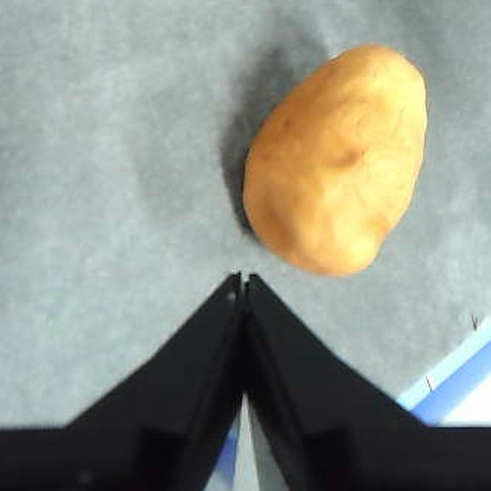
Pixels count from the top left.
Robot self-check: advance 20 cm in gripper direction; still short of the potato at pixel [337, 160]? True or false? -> False.
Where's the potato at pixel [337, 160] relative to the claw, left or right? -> I'm going with right.
